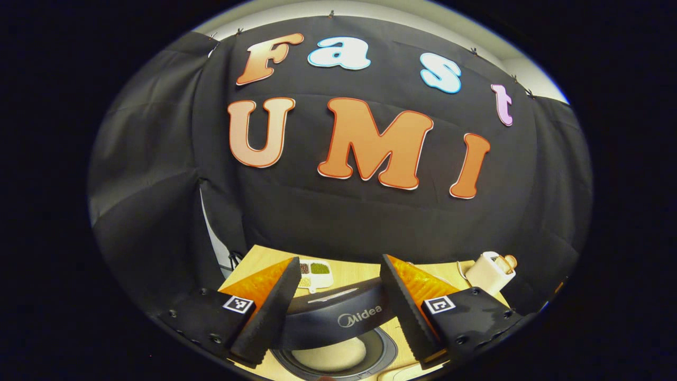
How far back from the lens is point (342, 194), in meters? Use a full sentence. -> From where the picture was taken, point (342, 194) is about 0.623m away.
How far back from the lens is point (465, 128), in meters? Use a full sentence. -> From where the picture was taken, point (465, 128) is about 0.481m away.
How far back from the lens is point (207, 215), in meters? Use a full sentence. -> From where the picture was taken, point (207, 215) is about 0.728m away.
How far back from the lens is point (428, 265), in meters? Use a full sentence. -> From where the picture was taken, point (428, 265) is about 0.657m away.
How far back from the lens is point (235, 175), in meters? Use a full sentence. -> From where the picture was taken, point (235, 175) is about 0.682m away.
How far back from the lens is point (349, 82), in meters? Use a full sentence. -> From where the picture was taken, point (349, 82) is about 0.472m away.
